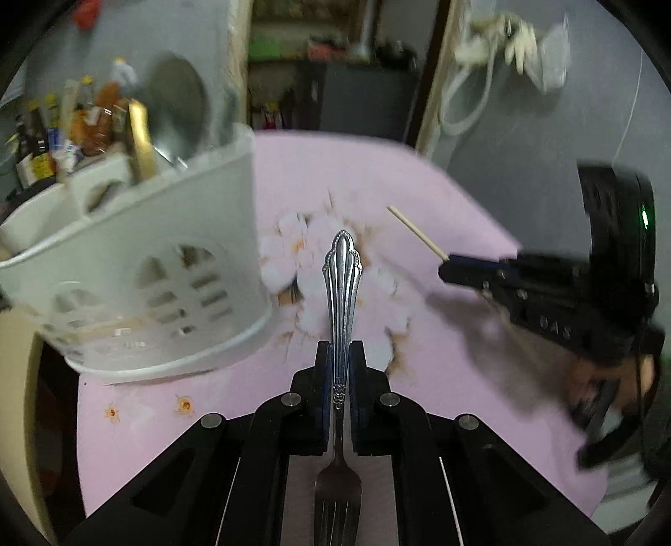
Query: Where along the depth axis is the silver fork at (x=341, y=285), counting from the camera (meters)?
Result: 0.153 m.
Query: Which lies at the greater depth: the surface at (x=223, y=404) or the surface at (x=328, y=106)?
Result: The surface at (x=328, y=106).
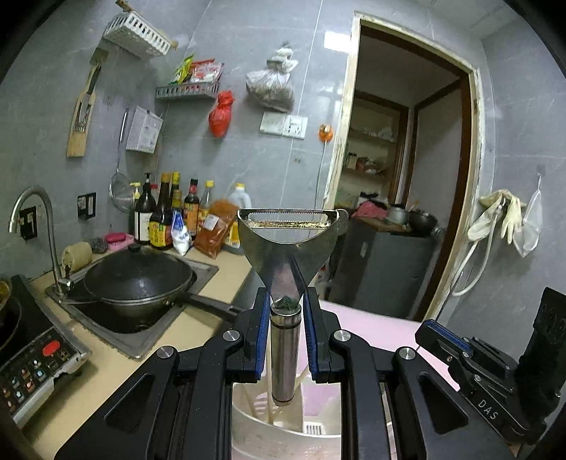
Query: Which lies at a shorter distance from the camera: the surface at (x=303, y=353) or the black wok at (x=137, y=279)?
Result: The surface at (x=303, y=353).
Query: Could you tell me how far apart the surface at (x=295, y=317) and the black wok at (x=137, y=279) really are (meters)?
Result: 0.448 m.
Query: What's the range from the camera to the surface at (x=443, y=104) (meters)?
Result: 1.108 m.
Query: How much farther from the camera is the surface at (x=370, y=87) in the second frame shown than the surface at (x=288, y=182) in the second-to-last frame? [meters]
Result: 1.339 m.
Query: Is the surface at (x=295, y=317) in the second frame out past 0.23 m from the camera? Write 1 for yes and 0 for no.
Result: 0
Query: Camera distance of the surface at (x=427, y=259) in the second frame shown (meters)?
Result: 1.233 m.
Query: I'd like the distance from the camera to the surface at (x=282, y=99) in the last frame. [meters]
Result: 0.668 m.
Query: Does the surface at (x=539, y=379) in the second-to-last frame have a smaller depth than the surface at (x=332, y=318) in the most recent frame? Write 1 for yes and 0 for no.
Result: 0
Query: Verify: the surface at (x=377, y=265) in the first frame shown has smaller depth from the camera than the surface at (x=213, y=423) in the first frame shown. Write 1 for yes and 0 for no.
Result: 0
